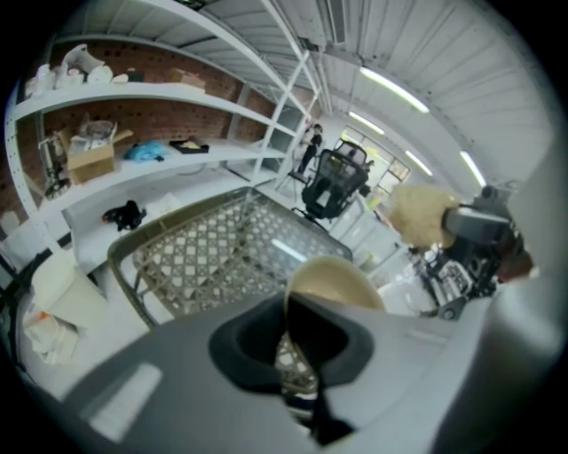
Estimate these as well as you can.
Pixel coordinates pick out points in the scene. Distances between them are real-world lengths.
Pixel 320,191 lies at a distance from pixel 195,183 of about 1.28 metres.
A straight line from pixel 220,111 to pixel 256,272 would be 1.82 metres long.
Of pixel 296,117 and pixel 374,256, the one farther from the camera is pixel 296,117.
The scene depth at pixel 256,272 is 0.33 metres.
